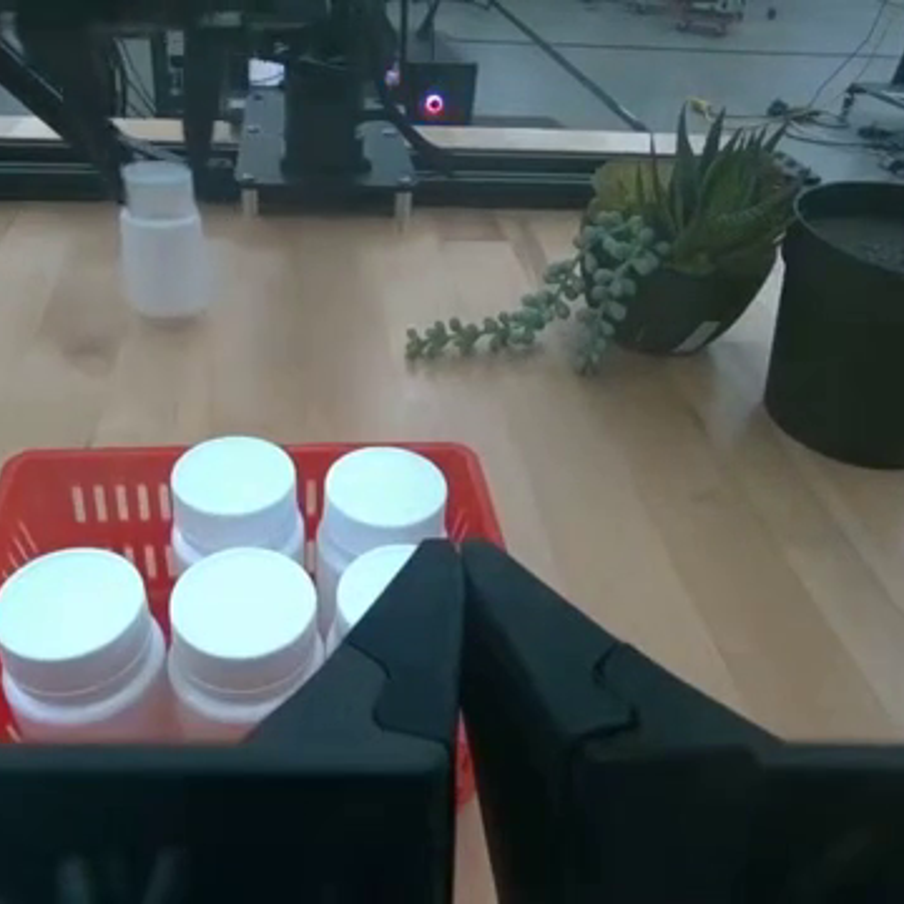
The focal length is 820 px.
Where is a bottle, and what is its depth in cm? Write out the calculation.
Position in the image: (247, 641)
Opposite edges: (169, 655), (318, 631)
Apparent span = √((318 − 169)² + (655 − 631)²) = 151 px
Physical span ≈ 3.7 cm
Distance = focal length × physical span ÷ apparent span = 820 × 3.7 ÷ 151 = 20.1 cm
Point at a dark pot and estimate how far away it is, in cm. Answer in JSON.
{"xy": [689, 310], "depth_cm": 41.3}
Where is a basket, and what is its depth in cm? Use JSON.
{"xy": [79, 498], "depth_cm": 26.9}
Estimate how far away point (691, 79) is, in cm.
388.6
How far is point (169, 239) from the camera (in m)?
0.412
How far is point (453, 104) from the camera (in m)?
2.643
